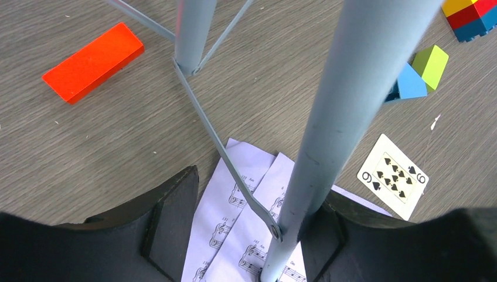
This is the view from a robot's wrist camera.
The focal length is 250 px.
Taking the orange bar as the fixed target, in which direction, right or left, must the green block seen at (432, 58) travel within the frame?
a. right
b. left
b
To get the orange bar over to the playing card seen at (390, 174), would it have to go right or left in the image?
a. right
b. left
a
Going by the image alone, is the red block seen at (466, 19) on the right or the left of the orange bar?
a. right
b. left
a
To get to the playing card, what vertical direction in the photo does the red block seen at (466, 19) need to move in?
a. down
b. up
a
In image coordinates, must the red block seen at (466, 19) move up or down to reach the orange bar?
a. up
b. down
b
